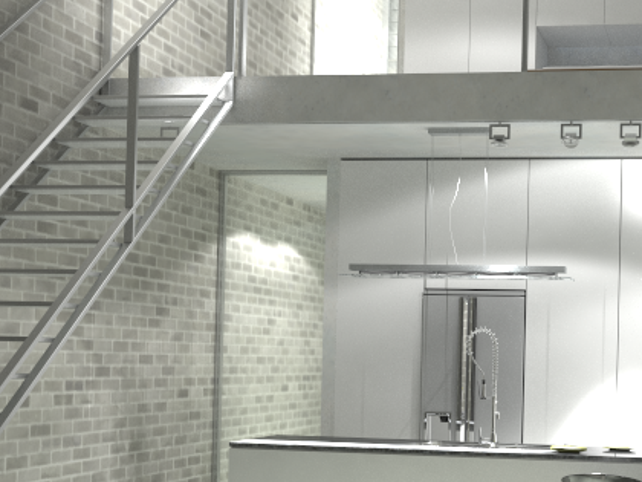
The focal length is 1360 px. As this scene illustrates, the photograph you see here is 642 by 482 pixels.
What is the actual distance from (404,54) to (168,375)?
12.9 ft

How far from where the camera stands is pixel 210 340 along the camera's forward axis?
11.0 m

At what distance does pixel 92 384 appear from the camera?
9.03m

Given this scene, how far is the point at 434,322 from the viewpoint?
9.89 m

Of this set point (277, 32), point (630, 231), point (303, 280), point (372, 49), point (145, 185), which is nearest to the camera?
point (145, 185)

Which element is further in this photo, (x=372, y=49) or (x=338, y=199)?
(x=372, y=49)

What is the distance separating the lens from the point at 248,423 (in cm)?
1096

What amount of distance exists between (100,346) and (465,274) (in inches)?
97.0

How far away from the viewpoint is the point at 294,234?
36.1 feet

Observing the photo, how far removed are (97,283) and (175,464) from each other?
351 centimetres

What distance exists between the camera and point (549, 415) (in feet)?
31.6

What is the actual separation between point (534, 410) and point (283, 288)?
7.90ft

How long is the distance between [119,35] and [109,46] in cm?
33

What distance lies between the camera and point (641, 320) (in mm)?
9487

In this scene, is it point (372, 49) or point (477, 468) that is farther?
point (372, 49)

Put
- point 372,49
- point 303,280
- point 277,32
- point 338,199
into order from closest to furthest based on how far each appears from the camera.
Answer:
point 338,199, point 303,280, point 277,32, point 372,49

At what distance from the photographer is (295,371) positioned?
10887 millimetres

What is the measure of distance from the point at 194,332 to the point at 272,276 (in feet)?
2.62

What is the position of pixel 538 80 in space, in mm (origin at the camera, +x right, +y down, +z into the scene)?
(1341, -989, 8343)

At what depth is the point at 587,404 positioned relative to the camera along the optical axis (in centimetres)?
955

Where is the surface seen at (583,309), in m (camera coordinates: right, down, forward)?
(1.88, 0.49, 9.62)

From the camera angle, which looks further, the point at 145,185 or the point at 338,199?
the point at 338,199

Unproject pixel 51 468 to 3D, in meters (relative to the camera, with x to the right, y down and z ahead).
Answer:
(-1.65, 1.41, 8.49)
